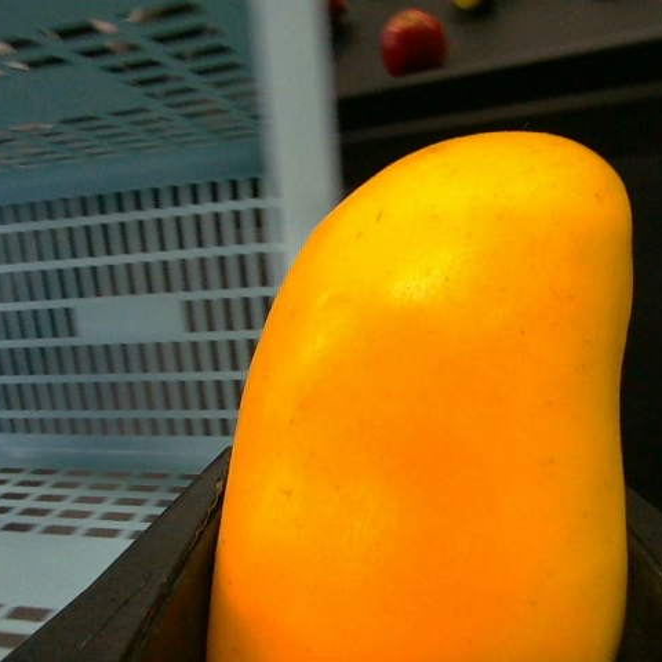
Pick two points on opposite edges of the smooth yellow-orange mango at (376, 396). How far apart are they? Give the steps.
Actual size ≈ 5.0 cm
Opposite edges: (244, 394), (620, 402)
Apparent size = sqrt((620 - 244)^2 + (402 - 394)^2) = 376 px
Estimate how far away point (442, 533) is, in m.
0.063
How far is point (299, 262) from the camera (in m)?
0.079
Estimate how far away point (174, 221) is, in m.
0.350
